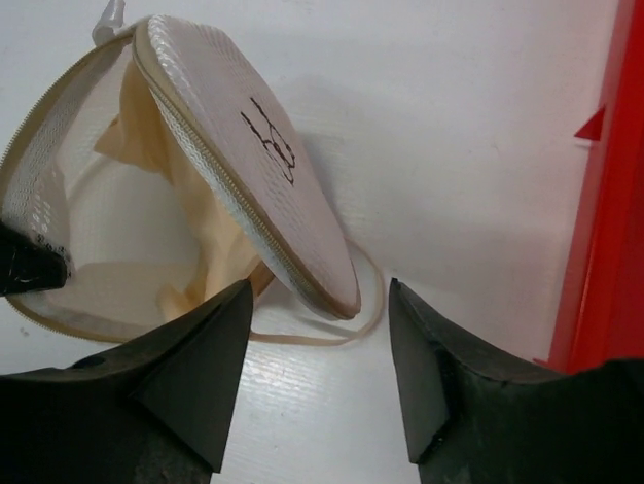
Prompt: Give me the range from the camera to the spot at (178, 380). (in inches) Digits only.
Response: 3.2

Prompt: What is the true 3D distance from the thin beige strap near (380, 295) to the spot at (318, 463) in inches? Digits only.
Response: 4.6

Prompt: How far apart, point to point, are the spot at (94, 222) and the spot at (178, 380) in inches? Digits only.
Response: 11.2

